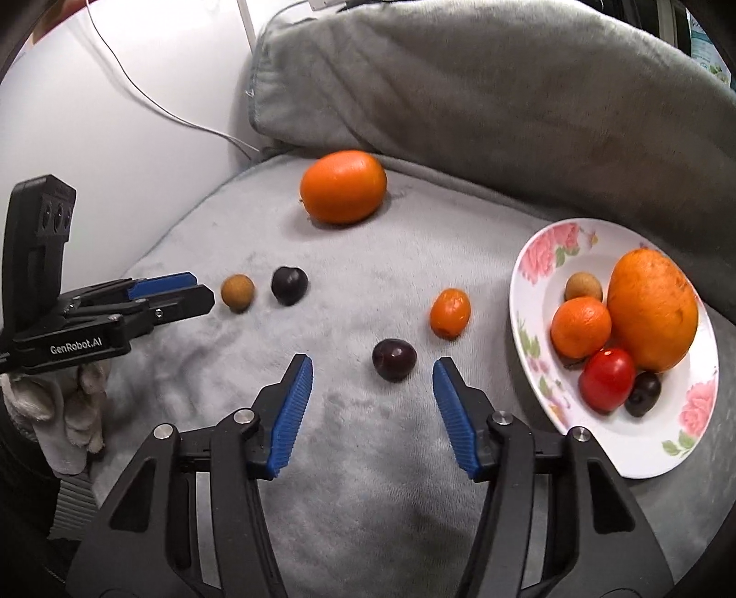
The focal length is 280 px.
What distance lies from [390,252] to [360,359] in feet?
0.292

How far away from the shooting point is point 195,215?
0.319 metres

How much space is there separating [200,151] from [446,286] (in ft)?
1.220

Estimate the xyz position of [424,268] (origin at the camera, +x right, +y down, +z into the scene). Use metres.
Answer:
(0.039, -0.015, 0.198)

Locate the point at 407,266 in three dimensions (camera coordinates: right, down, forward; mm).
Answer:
(27, -17, 203)

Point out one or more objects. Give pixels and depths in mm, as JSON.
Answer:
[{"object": "plate", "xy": [543, 257], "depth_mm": 156}, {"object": "blanket", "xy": [359, 460], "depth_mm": 124}, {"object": "dark plum", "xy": [394, 359], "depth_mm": 142}]

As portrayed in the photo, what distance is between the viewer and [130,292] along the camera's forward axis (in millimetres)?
158

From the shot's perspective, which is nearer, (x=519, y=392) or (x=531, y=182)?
(x=519, y=392)

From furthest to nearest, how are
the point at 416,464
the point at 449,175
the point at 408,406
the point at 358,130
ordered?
the point at 358,130 → the point at 449,175 → the point at 408,406 → the point at 416,464

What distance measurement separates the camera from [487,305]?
17.0cm

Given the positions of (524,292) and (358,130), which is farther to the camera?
(358,130)

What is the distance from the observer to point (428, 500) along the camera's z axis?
0.105 m

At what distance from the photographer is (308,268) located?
0.716 ft

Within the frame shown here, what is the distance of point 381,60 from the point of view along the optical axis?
0.653 feet

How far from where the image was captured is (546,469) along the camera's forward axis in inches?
2.37

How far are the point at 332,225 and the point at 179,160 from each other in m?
0.260

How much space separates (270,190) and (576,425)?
1.174 ft

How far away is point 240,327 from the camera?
0.626 ft
